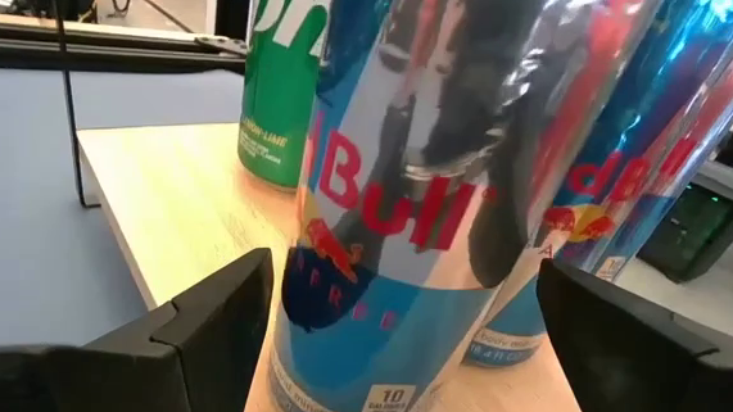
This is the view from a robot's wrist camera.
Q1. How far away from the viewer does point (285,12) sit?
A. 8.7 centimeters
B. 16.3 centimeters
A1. B

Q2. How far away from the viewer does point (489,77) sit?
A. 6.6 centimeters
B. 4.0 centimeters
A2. A

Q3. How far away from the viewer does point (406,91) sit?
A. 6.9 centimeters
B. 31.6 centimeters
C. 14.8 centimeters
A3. A

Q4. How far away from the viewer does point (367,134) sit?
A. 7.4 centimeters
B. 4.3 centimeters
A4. A

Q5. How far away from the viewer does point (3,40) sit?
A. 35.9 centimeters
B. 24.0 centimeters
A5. A

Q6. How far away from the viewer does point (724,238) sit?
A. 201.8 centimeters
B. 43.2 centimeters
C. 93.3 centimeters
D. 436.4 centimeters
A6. A

